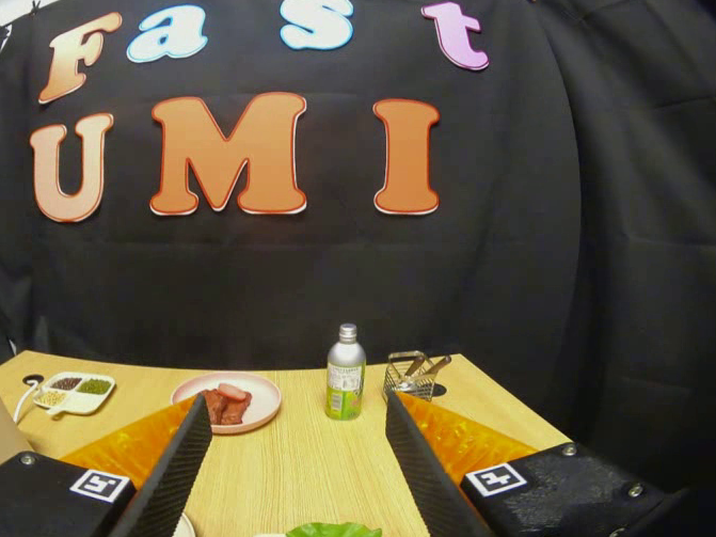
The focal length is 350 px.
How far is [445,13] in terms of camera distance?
718 mm

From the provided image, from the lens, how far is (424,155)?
0.781 metres

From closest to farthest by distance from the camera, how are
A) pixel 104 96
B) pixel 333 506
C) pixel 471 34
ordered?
pixel 333 506
pixel 104 96
pixel 471 34

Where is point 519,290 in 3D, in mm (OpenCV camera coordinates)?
(435, 70, 867)

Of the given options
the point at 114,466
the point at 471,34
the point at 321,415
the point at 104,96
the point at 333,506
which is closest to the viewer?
the point at 114,466

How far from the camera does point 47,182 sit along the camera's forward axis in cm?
66.4

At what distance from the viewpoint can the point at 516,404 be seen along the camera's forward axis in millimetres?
590

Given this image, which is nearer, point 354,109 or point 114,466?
point 114,466

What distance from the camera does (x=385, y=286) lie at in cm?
84.0

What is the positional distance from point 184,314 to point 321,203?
466 mm

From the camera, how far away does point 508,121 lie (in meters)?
0.802

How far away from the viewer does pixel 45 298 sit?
75.2 cm

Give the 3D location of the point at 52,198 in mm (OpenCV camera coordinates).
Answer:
(-836, -223, 679)

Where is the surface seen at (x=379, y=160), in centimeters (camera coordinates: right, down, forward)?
(5.6, -28.2, 77.1)

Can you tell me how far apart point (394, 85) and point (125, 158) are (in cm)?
69.9

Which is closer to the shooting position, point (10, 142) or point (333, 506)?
point (333, 506)

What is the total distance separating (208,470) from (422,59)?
3.528 ft

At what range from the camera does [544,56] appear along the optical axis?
2.440ft

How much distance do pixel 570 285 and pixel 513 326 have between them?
0.225m

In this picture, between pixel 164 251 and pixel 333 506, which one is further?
pixel 164 251

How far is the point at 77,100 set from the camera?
623 millimetres

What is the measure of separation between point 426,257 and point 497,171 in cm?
32.1

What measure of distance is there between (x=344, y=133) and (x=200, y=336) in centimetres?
67.1
